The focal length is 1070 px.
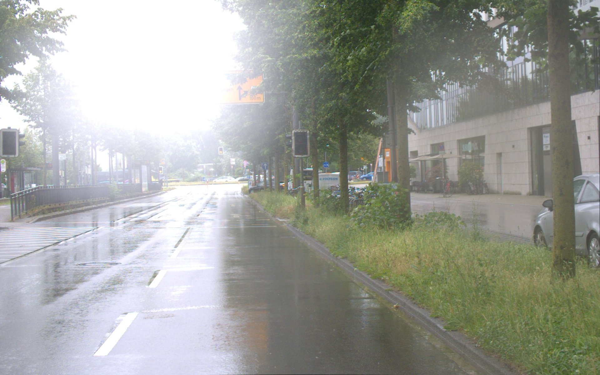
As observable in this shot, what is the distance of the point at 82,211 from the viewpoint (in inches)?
1955

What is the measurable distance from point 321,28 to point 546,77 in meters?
12.5

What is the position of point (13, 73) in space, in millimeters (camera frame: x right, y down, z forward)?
(-7390, -2852, 27830)

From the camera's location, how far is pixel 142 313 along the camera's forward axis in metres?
55.1

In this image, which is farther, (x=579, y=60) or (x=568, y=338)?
(x=579, y=60)

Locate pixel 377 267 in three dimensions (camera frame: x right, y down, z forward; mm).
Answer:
(1203, 1259, 16238)

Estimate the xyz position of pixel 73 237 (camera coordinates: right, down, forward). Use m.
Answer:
(-6.19, 1.48, 29.51)

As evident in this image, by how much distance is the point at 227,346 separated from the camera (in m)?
55.2

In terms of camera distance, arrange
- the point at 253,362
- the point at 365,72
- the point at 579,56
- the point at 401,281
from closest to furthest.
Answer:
the point at 579,56, the point at 401,281, the point at 365,72, the point at 253,362

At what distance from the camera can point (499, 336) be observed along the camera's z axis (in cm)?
867

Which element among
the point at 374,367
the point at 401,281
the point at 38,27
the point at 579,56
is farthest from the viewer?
the point at 38,27

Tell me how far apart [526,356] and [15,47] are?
22734 mm

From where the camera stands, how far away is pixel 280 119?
204 feet

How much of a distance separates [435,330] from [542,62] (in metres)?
3.29

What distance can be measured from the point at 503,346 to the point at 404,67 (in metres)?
13.1

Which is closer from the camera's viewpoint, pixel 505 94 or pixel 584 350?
pixel 584 350

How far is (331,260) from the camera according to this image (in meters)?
20.1

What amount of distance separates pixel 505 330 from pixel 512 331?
4.8 inches

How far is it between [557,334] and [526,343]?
295 mm

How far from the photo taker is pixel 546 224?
48.5 feet

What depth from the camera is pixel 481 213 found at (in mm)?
17296

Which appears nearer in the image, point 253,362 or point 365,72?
point 365,72

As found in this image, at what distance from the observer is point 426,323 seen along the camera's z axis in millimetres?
10919
